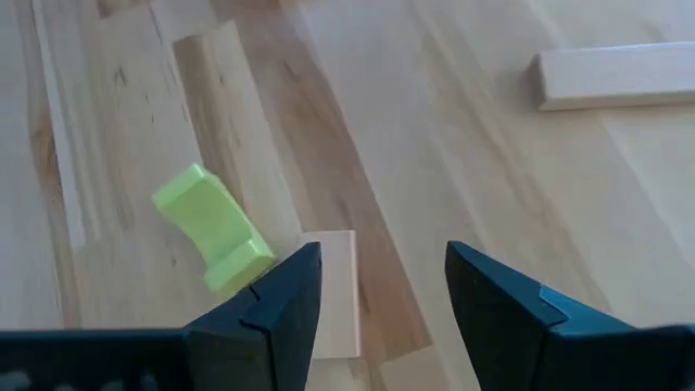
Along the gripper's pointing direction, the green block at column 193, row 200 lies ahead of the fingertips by 7 cm.
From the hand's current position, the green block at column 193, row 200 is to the left.
